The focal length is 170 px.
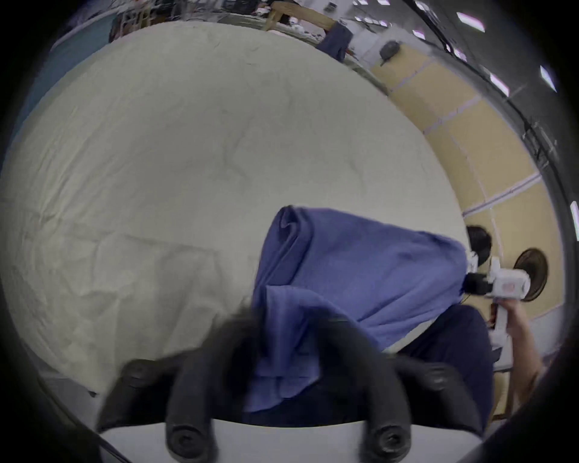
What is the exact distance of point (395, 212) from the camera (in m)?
0.236

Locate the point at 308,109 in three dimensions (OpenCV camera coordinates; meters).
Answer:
(0.029, -0.187, 0.216)

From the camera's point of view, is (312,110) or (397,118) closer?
(312,110)

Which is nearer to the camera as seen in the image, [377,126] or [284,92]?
[284,92]

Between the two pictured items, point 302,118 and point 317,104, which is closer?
point 302,118

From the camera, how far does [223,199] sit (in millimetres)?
125

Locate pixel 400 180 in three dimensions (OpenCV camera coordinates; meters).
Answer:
(0.221, -0.104, 0.288)

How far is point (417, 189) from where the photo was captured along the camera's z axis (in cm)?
33.4

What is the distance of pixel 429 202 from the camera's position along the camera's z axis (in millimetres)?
363

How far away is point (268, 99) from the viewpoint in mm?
186

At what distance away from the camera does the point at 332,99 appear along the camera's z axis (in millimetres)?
276

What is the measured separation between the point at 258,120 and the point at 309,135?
0.218 ft

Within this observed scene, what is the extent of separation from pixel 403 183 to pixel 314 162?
0.235 m

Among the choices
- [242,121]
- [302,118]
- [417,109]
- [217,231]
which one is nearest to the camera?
[217,231]

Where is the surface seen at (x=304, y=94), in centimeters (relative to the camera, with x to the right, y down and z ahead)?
(2.5, -23.5, 23.1)

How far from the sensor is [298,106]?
8.23 inches

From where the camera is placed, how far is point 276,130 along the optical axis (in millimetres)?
172

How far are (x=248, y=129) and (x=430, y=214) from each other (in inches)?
17.49

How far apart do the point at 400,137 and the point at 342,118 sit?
1.085 ft

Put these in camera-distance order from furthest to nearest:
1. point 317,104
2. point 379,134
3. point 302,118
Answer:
point 379,134 > point 317,104 > point 302,118

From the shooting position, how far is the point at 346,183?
0.196 metres

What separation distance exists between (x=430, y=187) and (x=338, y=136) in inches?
16.55

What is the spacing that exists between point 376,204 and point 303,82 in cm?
27.6
